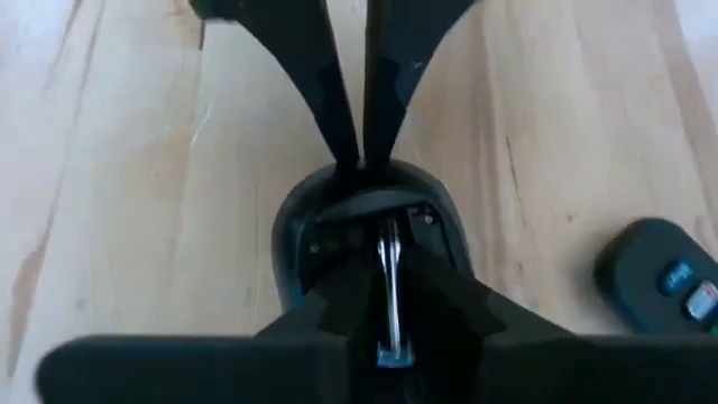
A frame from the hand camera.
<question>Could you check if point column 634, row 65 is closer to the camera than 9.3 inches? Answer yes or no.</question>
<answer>yes</answer>
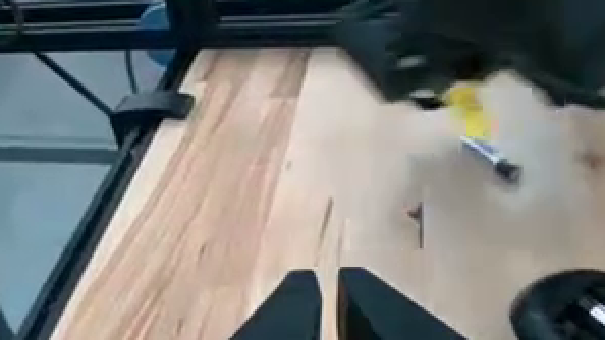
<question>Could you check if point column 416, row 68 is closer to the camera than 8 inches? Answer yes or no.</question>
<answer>no</answer>
